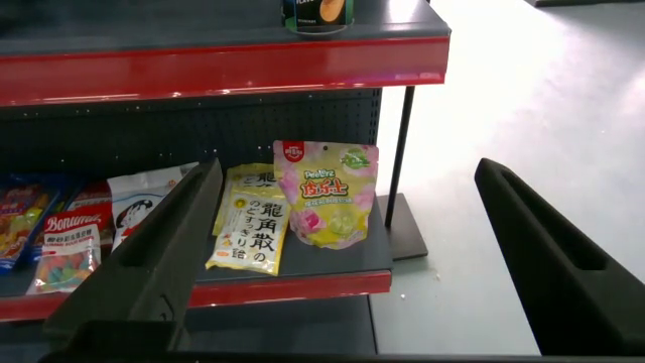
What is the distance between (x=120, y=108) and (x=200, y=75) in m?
0.495

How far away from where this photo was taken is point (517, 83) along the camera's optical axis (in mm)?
1870

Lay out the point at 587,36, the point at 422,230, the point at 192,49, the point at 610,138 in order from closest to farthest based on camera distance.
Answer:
the point at 192,49 < the point at 422,230 < the point at 610,138 < the point at 587,36

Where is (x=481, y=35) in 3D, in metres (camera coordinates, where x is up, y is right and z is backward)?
(0.992, 1.066, -2.205)

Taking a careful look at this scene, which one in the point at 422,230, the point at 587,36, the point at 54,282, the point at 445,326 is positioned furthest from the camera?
the point at 587,36

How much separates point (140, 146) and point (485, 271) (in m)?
1.130

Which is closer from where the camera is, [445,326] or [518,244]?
[518,244]

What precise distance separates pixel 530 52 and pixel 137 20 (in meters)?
2.388

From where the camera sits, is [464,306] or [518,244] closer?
[518,244]

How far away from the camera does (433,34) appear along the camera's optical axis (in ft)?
0.921

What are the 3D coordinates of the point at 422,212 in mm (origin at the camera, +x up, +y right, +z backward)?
(-115, 405, -1331)

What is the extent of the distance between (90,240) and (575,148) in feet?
6.160

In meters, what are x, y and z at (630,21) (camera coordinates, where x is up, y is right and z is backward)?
(1.130, 2.139, -2.306)

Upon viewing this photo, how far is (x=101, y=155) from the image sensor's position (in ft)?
2.441

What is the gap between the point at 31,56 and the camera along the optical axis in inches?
10.47

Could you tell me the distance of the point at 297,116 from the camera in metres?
0.714

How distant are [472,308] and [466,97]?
117.0cm

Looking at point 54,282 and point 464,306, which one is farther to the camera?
point 464,306

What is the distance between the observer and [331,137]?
753 millimetres

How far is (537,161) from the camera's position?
4.881ft

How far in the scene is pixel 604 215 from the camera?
1.296m

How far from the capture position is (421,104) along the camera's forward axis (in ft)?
5.794

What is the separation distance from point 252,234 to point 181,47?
415 millimetres
